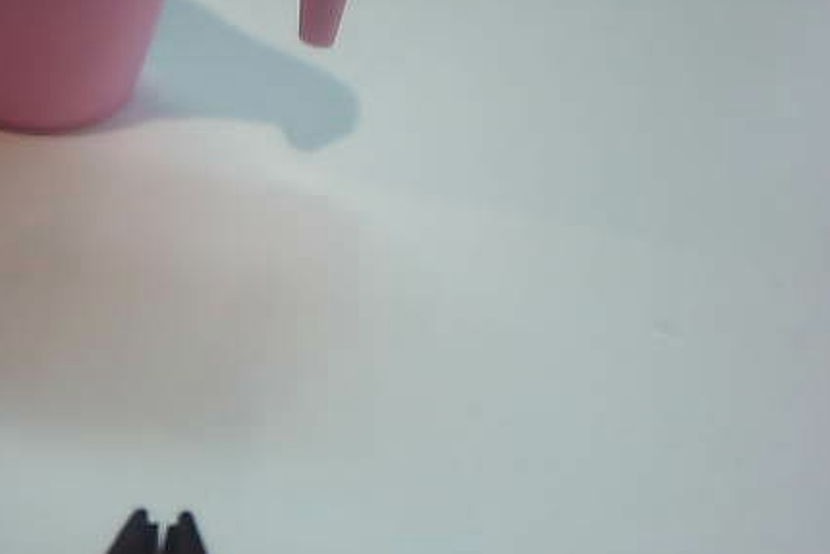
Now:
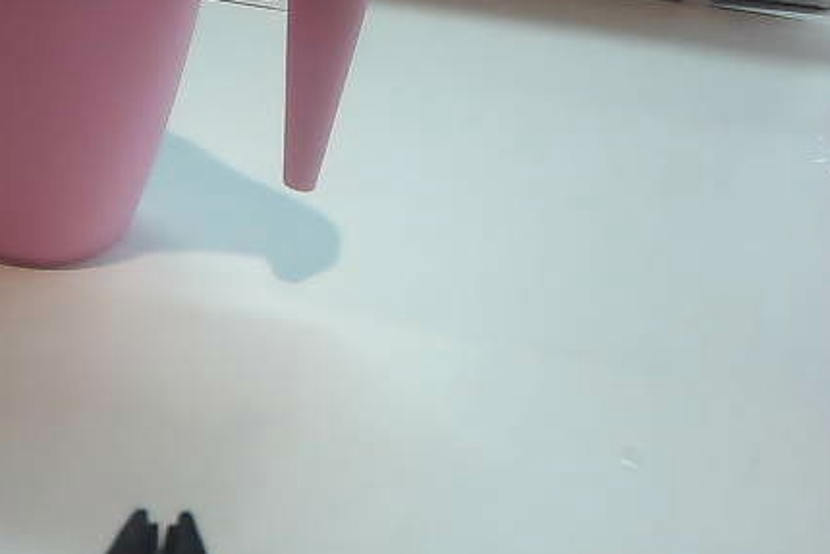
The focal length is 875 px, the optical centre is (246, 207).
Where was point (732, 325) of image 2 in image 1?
[770, 195]
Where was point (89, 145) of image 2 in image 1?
[88, 1]
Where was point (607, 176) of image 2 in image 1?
[641, 40]
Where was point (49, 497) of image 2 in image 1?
[54, 368]
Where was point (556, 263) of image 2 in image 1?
[586, 131]
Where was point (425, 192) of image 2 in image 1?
[448, 57]
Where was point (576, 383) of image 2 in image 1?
[604, 254]
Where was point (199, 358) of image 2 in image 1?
[209, 229]
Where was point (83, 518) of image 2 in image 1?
[90, 389]
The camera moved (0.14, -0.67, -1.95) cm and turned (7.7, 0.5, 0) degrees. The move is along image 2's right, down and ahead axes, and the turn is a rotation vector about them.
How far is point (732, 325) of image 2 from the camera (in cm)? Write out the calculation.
Same point in image 1: (770, 195)
Lens distortion: small
Corrected for the turn = (770, 195) rotated by (-7.7, -0.5, 0) degrees = (763, 313)
Disparity in x = 763 - 732 = 31 px
Pixels from centre = 763 - 246 = 517 px
Depth = (focal length * move right - pixels from centre * move ahead) / disparity = (875 * 0.14 - 517 * (-1.95)) / 31 = (122.5 - (-1008.15)) / 31 = 1130.65 / 31 = 36.5 cm
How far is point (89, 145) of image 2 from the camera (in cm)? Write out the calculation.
Same point in image 1: (88, 1)
Lens distortion: small
Corrected for the turn = (88, 1) rotated by (-7.7, -0.5, 0) degrees = (84, 122)
Disparity in y = 122 - 145 = -23 px
Pixels from centre = 122 - 207 = -85 px
Depth = (focal length * move down - pixels from centre * move ahead) / disparity = (875 * (-0.67) - (-85) * (-1.95)) / (-23) = (-586.25 - 165.75) / (-23) = -752 / (-23) = 32.7 cm
